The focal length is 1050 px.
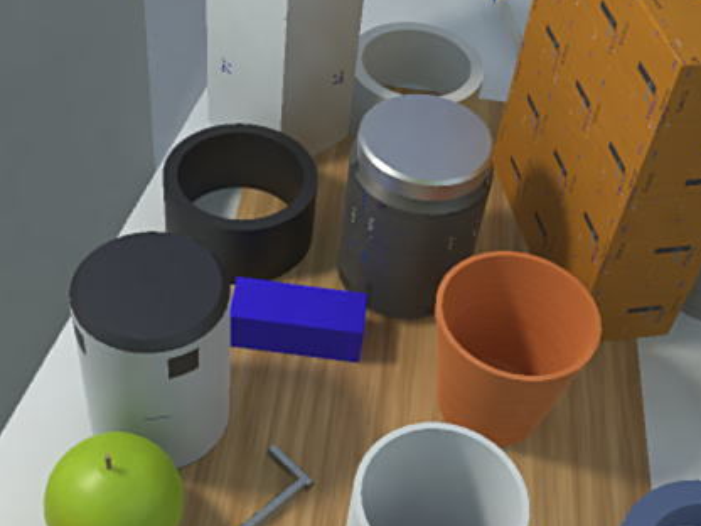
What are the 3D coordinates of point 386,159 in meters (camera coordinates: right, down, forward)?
(0.019, -0.055, 0.551)

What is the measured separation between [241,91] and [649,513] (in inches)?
14.09

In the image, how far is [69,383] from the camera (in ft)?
1.888

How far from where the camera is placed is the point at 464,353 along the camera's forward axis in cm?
51.4

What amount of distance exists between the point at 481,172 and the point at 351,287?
115mm

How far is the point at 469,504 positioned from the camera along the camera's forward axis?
48.3 cm

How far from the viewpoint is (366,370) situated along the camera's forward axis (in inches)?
23.61

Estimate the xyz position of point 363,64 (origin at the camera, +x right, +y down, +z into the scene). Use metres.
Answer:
(0.009, -0.139, 0.737)

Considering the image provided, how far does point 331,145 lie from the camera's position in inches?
28.50

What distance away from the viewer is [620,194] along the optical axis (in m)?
0.541

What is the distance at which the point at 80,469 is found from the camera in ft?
1.560

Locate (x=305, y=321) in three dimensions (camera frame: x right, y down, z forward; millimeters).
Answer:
(-25, 32, 582)

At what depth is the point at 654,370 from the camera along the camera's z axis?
2.033 feet

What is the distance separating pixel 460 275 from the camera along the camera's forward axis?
21.84 inches

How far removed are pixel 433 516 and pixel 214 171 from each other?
277 mm
